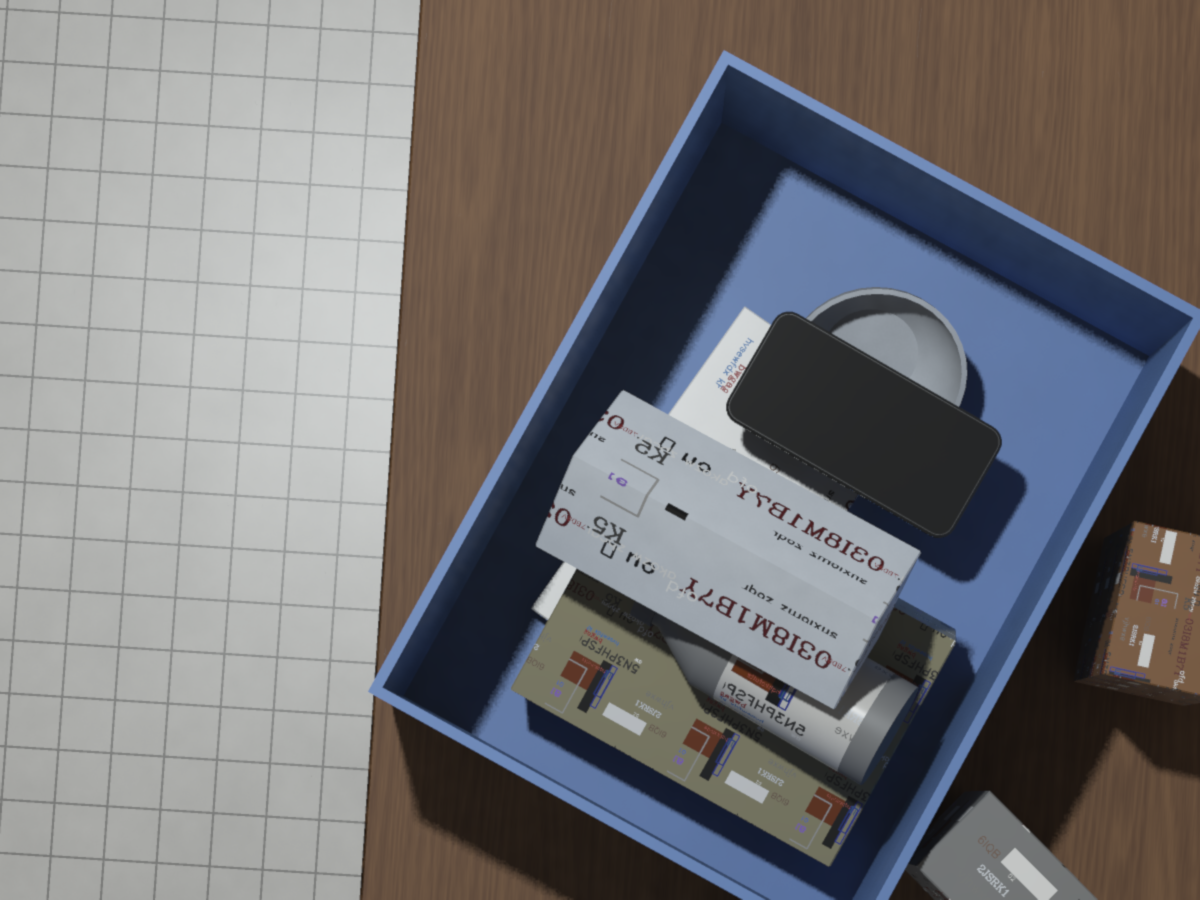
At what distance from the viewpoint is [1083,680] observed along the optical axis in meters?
2.643

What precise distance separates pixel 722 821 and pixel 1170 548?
333 millimetres

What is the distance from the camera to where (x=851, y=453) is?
2.604 metres

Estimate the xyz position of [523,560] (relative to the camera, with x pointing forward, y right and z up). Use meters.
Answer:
(2.689, -0.045, -0.065)

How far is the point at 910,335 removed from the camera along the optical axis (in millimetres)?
2656

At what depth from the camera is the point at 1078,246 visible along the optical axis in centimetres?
248.2

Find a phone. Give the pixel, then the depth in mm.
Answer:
(863, 424), 2604 mm

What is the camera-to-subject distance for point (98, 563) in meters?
3.489

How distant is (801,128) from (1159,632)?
34.7 centimetres

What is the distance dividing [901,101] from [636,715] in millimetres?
406

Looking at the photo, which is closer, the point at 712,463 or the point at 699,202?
the point at 712,463

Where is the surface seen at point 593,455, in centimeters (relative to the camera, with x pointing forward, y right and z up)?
(248.5, -0.4, -0.3)

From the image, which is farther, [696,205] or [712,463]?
[696,205]

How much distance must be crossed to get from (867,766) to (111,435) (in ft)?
3.674

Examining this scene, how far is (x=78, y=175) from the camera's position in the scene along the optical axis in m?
3.511

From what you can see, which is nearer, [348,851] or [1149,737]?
[1149,737]

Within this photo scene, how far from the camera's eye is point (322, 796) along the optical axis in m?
3.474

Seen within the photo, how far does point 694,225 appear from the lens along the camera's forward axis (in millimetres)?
2703
